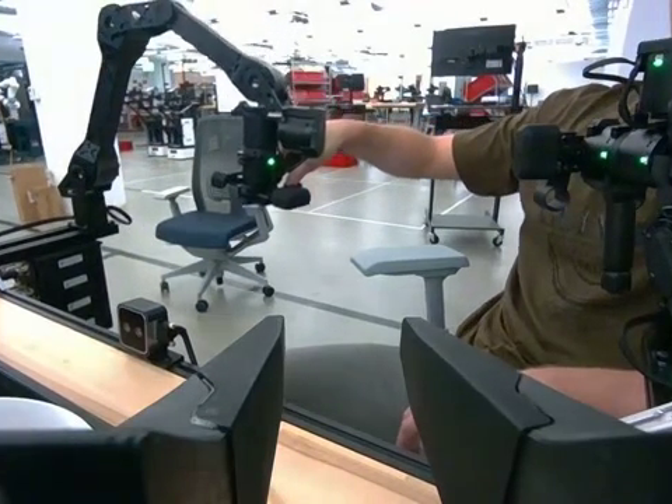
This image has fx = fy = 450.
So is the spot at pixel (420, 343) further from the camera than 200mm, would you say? no
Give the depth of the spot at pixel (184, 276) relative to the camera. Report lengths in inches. Close to 103.1in.
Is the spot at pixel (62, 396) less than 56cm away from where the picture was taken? yes
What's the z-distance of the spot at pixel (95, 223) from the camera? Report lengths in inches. I'd estimate 32.2in.
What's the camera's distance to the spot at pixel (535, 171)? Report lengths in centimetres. 41.3cm from the camera.
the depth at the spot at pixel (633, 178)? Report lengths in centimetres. Depth: 37.6cm.
